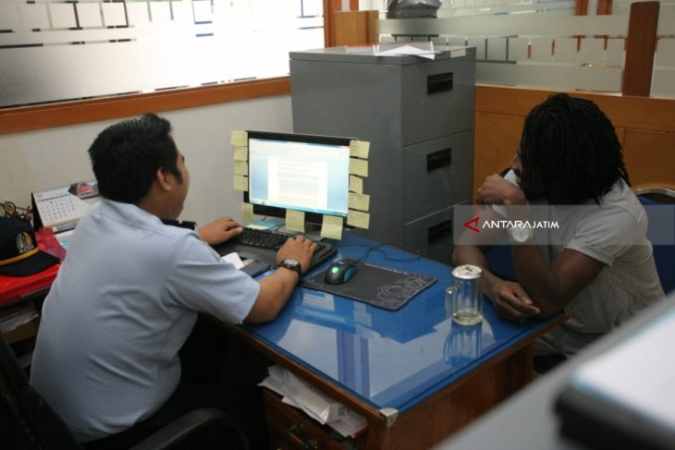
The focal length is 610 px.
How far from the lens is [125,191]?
4.94 ft

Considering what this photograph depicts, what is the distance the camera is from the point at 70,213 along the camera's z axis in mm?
2293

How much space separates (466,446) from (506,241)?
1766mm

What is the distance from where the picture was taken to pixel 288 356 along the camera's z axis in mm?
1435

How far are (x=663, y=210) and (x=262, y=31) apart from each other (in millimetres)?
2004

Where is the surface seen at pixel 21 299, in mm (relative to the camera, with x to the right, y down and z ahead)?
(-994, 236, 1905)

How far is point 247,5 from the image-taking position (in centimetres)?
287

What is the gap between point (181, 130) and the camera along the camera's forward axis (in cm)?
266

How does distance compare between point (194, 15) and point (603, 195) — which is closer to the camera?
point (603, 195)

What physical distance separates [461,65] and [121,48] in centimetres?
142

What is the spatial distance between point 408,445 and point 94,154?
1034 mm

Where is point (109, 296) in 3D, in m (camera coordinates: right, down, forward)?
(-0.53, 0.17, 1.41)

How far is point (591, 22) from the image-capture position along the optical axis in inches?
87.1

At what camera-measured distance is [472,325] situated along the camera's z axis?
150 cm

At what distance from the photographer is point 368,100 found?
8.14ft

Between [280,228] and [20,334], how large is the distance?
0.94 meters

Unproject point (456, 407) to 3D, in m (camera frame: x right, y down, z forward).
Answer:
(0.29, 0.44, 1.47)

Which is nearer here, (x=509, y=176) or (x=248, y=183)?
(x=509, y=176)

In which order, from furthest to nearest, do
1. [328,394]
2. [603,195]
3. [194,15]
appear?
1. [194,15]
2. [603,195]
3. [328,394]

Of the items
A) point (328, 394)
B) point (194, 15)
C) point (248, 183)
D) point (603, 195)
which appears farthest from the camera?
point (194, 15)

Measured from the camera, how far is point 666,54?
6.68ft

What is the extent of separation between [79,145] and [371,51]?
1.24m
